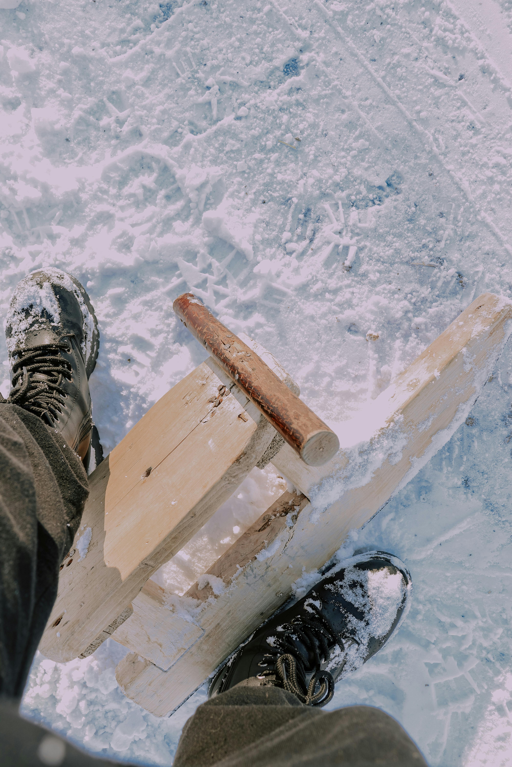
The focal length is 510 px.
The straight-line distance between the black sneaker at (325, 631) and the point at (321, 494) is 17 cm.
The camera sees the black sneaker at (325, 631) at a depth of 56 cm.
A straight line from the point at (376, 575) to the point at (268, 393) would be 30 cm long.
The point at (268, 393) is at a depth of 41 cm.
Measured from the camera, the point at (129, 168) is 67 cm away.
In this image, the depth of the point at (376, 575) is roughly 58 cm.
